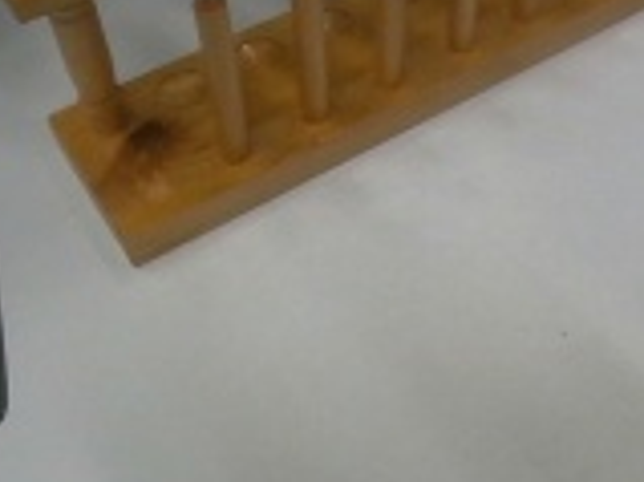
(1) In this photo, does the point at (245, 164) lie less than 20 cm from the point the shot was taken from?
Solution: Nope
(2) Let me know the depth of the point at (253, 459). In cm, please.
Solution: 23.3 cm
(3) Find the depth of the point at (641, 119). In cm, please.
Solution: 30.2 cm
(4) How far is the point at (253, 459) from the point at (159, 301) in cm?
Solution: 6.0 cm
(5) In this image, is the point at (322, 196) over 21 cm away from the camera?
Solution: Yep
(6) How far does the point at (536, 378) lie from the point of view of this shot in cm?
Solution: 24.2 cm
